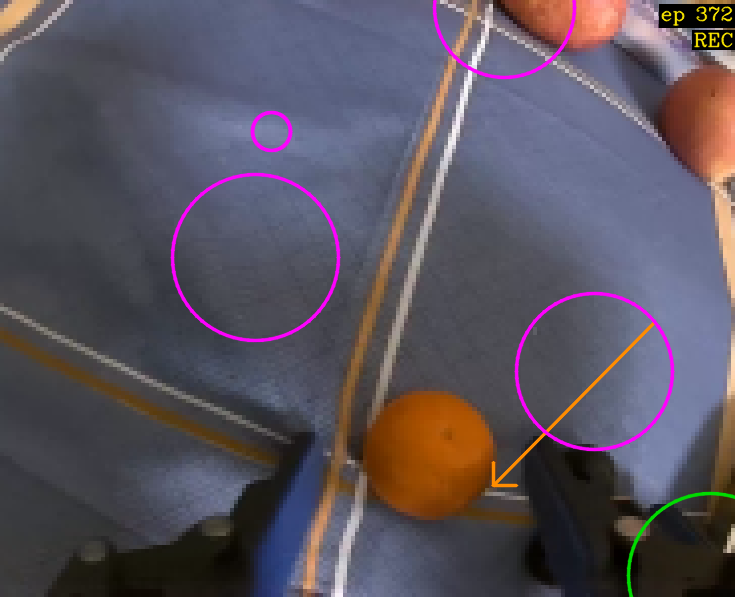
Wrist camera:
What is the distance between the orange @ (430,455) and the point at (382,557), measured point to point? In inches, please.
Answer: ~1.7 in
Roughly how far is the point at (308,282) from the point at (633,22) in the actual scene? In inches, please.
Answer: Somewhere around 11.9 in.
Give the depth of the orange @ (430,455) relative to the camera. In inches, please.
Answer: 4.1 in from the camera.
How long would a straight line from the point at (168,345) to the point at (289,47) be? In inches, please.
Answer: About 4.9 in apart.
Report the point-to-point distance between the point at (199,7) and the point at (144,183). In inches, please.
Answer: They're about 3.7 in apart.
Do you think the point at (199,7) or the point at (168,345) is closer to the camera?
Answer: The point at (168,345).
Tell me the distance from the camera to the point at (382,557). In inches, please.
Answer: Approximately 4.7 in.
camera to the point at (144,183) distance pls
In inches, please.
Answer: It's about 5.1 in away.
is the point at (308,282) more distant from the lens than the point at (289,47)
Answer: nope
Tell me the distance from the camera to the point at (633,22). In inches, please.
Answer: Roughly 9.1 in.
